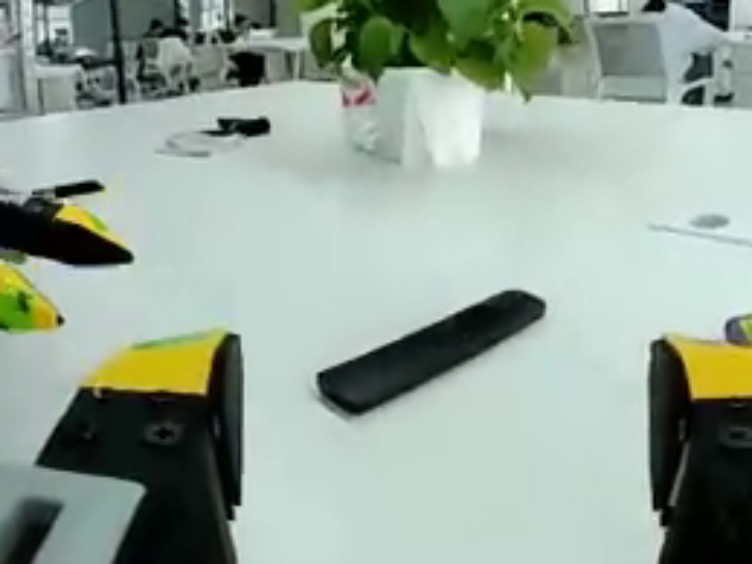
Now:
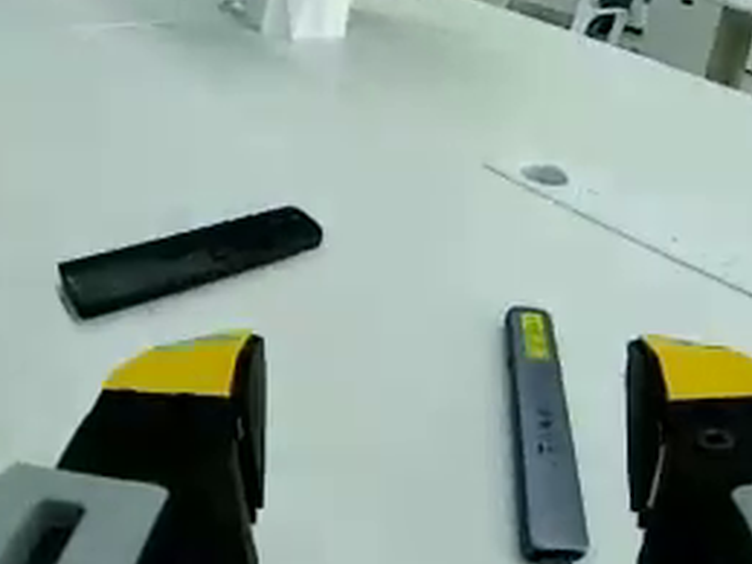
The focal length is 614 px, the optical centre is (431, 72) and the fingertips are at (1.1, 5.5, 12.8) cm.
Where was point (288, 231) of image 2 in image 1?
[517, 308]
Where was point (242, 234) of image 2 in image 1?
[477, 318]
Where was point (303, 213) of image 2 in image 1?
[523, 292]
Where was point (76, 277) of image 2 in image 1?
[335, 382]
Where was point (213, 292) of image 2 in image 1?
[465, 368]
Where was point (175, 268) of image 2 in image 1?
[429, 356]
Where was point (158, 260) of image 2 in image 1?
[409, 353]
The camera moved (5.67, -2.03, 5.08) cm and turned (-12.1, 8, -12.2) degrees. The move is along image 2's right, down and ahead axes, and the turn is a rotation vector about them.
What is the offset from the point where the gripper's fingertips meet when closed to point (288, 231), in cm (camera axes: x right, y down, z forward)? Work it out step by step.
Same point in image 1: (517, 308)
Lens distortion: too large to triangulate
Estimated depth ≈ 33.0 cm
Right of the camera ≈ -8.0 cm
Down from the camera ≈ 8.9 cm
From the fingertips = (right, down, depth) - fingertips = (-8.0, 8.9, 33.0) - (1.1, 5.5, 12.8) = (-9.1, 3.4, 20.2) cm
Between the fingers? no
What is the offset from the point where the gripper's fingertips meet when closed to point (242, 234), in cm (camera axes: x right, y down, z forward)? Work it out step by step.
Same point in image 1: (477, 318)
Lens distortion: too large to triangulate
Estimated depth ≈ 31.7 cm
Right of the camera ≈ -10.4 cm
Down from the camera ≈ 8.9 cm
From the fingertips = (right, down, depth) - fingertips = (-10.4, 8.9, 31.7) - (1.1, 5.5, 12.8) = (-11.5, 3.4, 18.9) cm
Between the fingers? no
